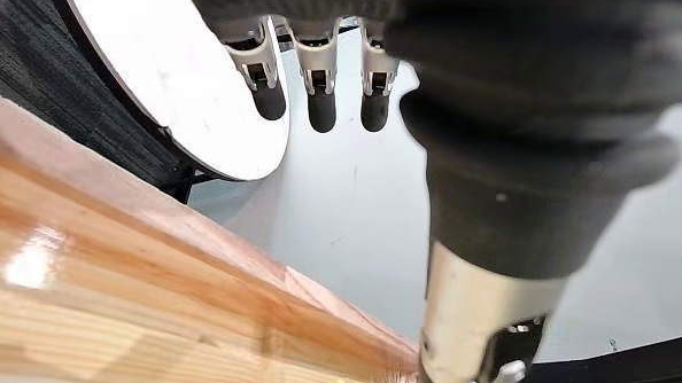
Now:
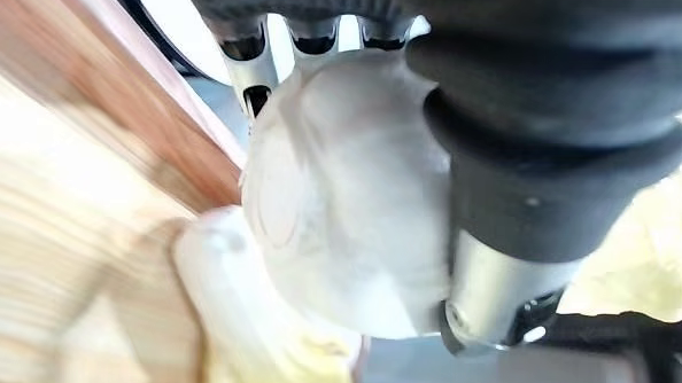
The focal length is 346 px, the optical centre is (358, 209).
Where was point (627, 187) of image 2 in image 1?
on the gripper
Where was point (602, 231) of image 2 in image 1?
on the gripper
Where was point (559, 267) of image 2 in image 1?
on the gripper
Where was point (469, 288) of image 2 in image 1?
on the gripper
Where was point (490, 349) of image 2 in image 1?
on the gripper
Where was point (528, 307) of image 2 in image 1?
on the gripper
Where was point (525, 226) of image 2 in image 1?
on the gripper
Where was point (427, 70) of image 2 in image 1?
on the gripper
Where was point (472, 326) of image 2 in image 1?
on the gripper
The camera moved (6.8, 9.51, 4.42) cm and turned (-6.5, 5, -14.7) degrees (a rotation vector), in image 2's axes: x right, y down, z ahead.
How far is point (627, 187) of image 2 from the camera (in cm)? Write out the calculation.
Same point in image 1: it moves with the camera, so can't triangulate
Estimated depth ≈ 5.7 cm
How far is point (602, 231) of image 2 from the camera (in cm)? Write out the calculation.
Same point in image 1: it moves with the camera, so can't triangulate
Estimated depth ≈ 6.5 cm
